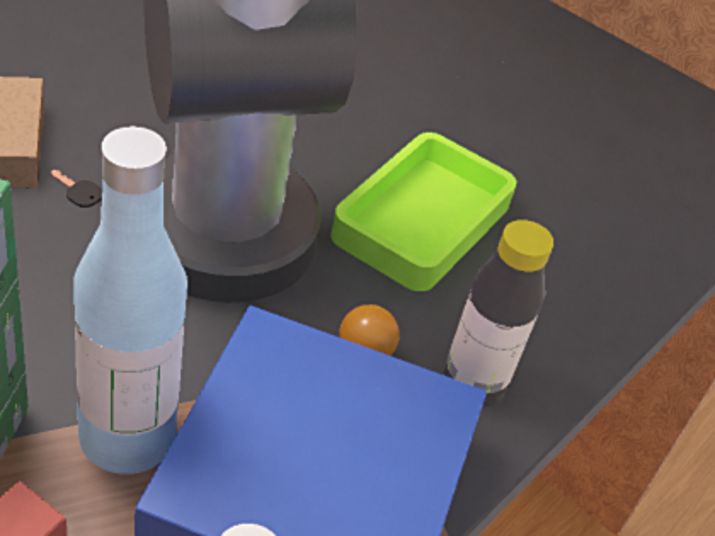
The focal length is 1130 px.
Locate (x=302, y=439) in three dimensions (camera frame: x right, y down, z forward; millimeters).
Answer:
(-32, 100, 655)

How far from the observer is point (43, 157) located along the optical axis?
0.861 metres

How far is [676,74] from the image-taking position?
1077mm

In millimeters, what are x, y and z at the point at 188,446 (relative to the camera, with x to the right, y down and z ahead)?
(-96, 102, 638)

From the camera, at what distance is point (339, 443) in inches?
25.90

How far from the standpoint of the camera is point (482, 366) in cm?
73.0

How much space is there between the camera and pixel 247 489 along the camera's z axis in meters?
0.626

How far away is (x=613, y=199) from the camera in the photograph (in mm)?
933

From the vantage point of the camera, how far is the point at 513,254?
26.44 inches

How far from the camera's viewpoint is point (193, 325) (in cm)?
76.7

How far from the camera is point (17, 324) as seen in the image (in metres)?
0.632
